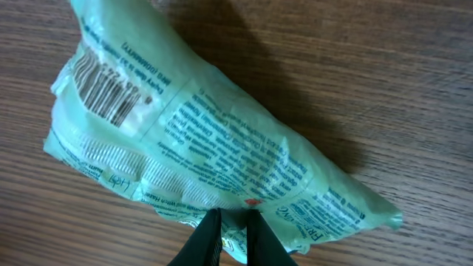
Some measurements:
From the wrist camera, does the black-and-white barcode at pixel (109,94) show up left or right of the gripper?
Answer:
left
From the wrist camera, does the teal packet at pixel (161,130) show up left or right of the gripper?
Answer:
left
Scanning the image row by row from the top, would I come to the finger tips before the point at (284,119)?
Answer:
no
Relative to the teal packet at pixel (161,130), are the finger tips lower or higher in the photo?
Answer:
lower
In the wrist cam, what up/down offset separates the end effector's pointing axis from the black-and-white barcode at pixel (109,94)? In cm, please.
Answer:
5.3 centimetres up
